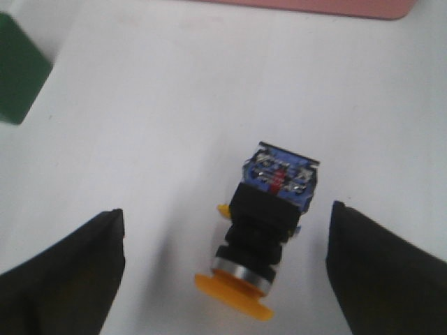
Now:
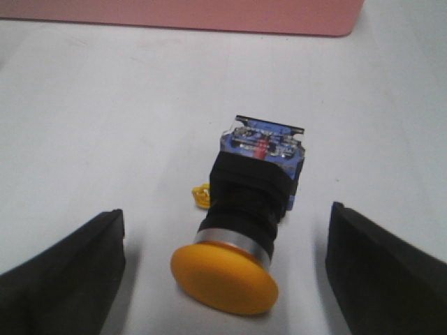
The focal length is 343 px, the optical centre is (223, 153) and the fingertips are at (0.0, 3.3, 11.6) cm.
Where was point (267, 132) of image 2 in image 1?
[285, 164]
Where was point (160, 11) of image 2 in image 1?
out of view
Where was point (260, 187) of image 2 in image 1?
[269, 222]
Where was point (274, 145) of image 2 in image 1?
[289, 179]
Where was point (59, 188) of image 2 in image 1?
[113, 184]
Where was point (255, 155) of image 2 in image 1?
[270, 190]
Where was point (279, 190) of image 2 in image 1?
[285, 224]
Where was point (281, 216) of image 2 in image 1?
[289, 236]
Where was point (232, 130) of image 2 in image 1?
[254, 158]
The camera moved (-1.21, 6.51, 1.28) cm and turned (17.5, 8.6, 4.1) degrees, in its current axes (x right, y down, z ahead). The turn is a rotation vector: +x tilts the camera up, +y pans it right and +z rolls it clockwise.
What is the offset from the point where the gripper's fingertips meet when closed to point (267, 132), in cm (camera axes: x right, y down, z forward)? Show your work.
In image 1: (285, 164)
Lens distortion: small
With the camera's turn undone = (285, 164) rotated by (-17.5, -8.6, -4.1) degrees = (239, 269)
Disparity in y = 269 - 132 = 137 px
Pixels from centre = 269 - 153 = 116 px
Depth = (focal length · move down - pixels from centre · move ahead) / disparity = (343 · 6.51 - 116 · 1.28) / 137 = (2232.93 - 148.48) / 137 = 2084.45 / 137 = 15.2 cm
Right of the camera = (x - centre x) · depth / focal length = (267 - 223) · 15.2 / 343 = 1.9 cm
Down from the camera = (y - centre y) · depth / focal length = (132 - 153) · 15.2 / 343 = -0.9 cm
From the fingertips = (right, down, depth) - fingertips = (1.9, -0.9, 15.2) - (0.0, 3.3, 11.6) = (1.9, -4.2, 3.6) cm
Would closing now pinch that exact spot? no
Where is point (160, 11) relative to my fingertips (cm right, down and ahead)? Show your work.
In image 1: out of view, so can't triangulate
Depth by eye ≈ 24.4 cm
Right of the camera = (x - centre x) · depth / focal length = (160 - 223) · 24.4 / 343 = -4.5 cm
Down from the camera = (y - centre y) · depth / focal length = (11 - 153) · 24.4 / 343 = -10.1 cm
From the fingertips = (right, down, depth) - fingertips = (-4.5, -10.1, 24.4) - (0.0, 3.3, 11.6) = (-4.5, -13.4, 12.8) cm
Would closing now pinch that exact spot? no
